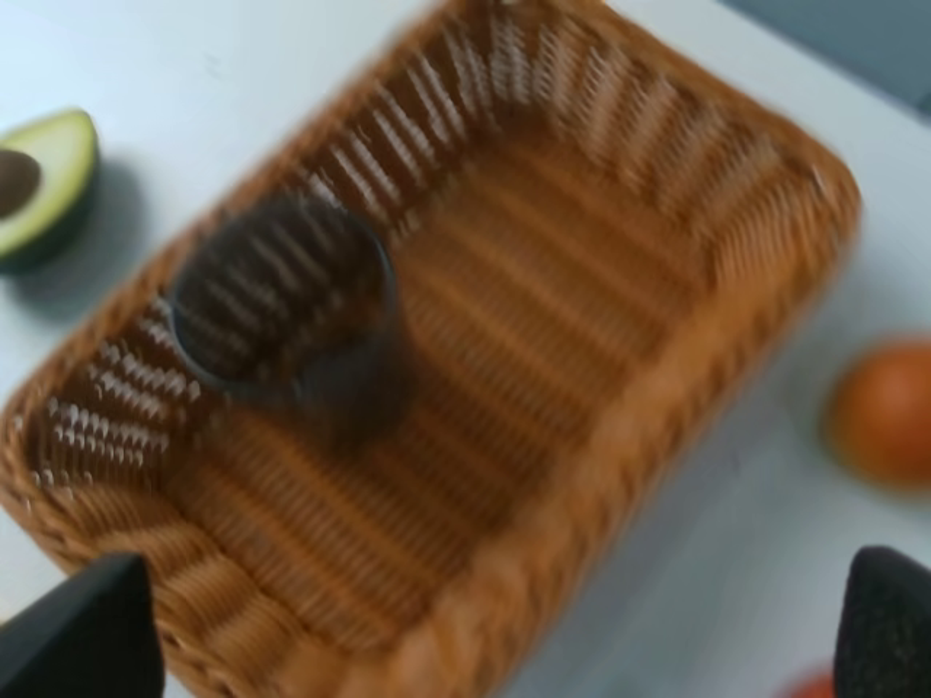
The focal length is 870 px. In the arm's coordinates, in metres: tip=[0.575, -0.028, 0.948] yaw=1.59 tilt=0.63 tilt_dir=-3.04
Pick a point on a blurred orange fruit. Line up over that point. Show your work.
Blurred orange fruit: at (886, 412)
Going straight down, the gripper lands at: (509, 569)
Gap right in the image ≈ 0.139 m
Gap up in the image ≈ 0.055 m
Image right, in the arm's axes = (cos(yaw), sin(yaw)) = (cos(1.59), sin(1.59)) = (-0.019, 1.000)
Image up, in the arm's axes = (-sin(yaw), cos(yaw)) = (-1.000, -0.019)
Move = gap right × image right + gap up × image up = 0.139 × (-0.019, 1.000) + 0.055 × (-1.000, -0.019) = (-0.058, 0.138) m
New position = tip + move = (0.575, -0.028) + (-0.058, 0.138) = (0.517, 0.110) m
Distance to move = √((-0.058)² + 0.138²) = 0.150 m
Already lined up (within 0.02 m)? 0.150 ≥ 0.02, so no
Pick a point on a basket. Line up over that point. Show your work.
Basket: at (684, 365)
Going straight down, the gripper lands at: (509, 569)
Gap right in the image ≈ 0.064 m
Gap up in the image ≈ 0.071 m
Image right, in the arm's axes = (cos(yaw), sin(yaw)) = (cos(1.59), sin(1.59)) = (-0.019, 1.000)
Image up, in the arm's axes = (-sin(yaw), cos(yaw)) = (-1.000, -0.019)
Move = gap right × image right + gap up × image up = 0.064 × (-0.019, 1.000) + 0.071 × (-1.000, -0.019) = (-0.072, 0.063) m
New position = tip + move = (0.575, -0.028) + (-0.072, 0.063) = (0.503, 0.035) m
Distance to move = √((-0.072)² + 0.063²) = 0.096 m
Already lined up (within 0.02 m)? 0.096 ≥ 0.02, so no
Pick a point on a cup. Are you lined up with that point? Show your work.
Cup: at (284, 298)
Going straight down, the gripper lands at: (509, 569)
Gap right in the image ≈ -0.092 m
Gap up in the image ≈ 0.111 m
Image right, in the arm's axes = (cos(yaw), sin(yaw)) = (cos(1.59), sin(1.59)) = (-0.019, 1.000)
Image up, in the arm's axes = (-sin(yaw), cos(yaw)) = (-1.000, -0.019)
Move = gap right × image right + gap up × image up = -0.092 × (-0.019, 1.000) + 0.111 × (-1.000, -0.019) = (-0.109, -0.094) m
New position = tip + move = (0.575, -0.028) + (-0.109, -0.094) = (0.466, -0.122) m
Distance to move = √((-0.109)² + (-0.094)²) = 0.144 m
Lined up (within 0.02 m)? 0.144 ≥ 0.02, so no
